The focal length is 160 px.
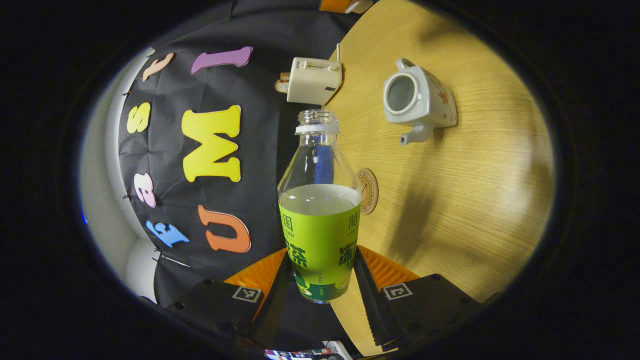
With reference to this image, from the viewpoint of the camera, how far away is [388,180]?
0.232 m

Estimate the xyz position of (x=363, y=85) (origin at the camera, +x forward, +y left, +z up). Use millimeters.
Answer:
(291, -101, 255)

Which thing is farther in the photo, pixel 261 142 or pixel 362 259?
pixel 261 142

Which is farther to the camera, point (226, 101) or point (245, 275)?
point (226, 101)

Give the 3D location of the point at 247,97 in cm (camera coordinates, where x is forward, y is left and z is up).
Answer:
(51.0, 29.1, 39.6)

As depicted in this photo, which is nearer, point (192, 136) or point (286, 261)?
point (286, 261)

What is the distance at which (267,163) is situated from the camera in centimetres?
59.4

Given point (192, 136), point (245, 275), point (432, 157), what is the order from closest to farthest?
point (245, 275) < point (432, 157) < point (192, 136)

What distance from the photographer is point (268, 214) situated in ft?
2.120

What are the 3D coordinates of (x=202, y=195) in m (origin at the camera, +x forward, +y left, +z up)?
(0.578, 0.526, -0.057)

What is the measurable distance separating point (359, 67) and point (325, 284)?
1.560 feet

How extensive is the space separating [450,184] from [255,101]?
26.54 inches

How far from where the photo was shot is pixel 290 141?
1.969ft

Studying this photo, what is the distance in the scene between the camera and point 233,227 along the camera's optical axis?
0.639m

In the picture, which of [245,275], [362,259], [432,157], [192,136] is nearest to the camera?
[245,275]

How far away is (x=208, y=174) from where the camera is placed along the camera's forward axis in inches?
21.64

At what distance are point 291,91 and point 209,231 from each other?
77.9 centimetres

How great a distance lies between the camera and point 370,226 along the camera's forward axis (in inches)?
10.83

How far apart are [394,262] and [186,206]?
863 millimetres

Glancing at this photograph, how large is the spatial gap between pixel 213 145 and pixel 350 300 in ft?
2.517

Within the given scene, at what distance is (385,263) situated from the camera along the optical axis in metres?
0.101

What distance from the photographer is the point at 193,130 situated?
47.9cm

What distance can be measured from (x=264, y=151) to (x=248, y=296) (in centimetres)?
59.1
